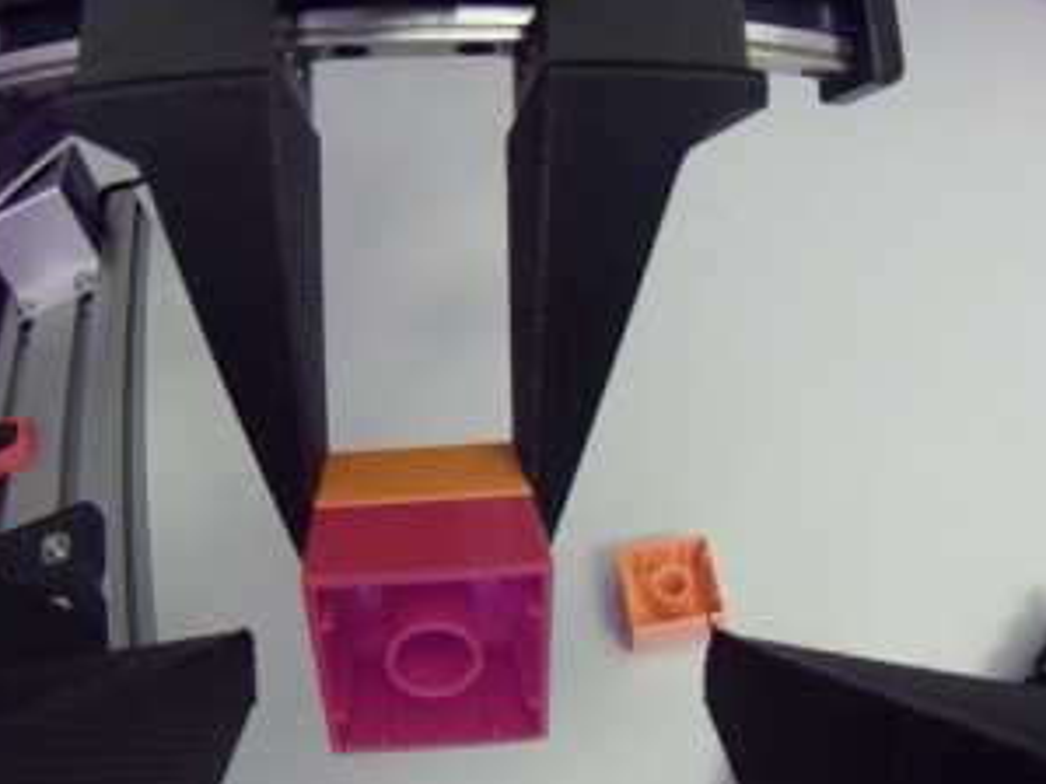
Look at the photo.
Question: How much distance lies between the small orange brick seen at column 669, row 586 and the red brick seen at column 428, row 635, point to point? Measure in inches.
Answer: That's roughly 6.1 in.

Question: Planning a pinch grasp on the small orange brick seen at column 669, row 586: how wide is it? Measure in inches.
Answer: My estimate is 1.3 in.

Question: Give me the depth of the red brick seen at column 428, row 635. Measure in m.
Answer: About 0.126 m from the camera.

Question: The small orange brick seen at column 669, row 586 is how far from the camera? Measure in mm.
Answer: 263 mm or so.

